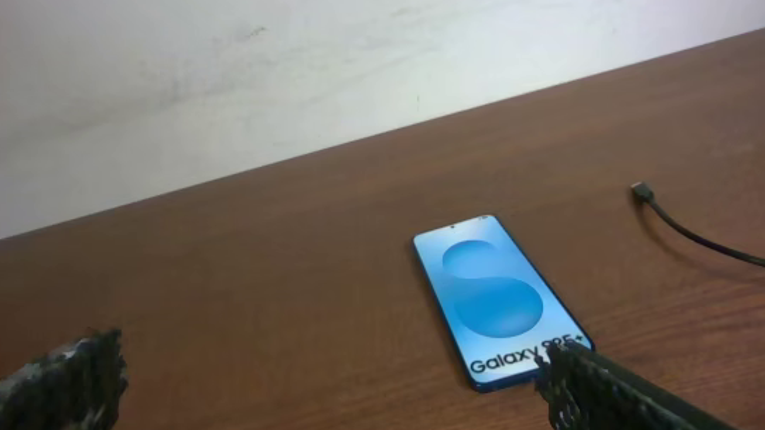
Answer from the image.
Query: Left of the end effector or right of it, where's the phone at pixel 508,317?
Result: Right
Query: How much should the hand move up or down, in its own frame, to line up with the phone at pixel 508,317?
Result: 13.0 cm down
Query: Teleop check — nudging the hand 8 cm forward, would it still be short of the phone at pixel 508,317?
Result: Yes
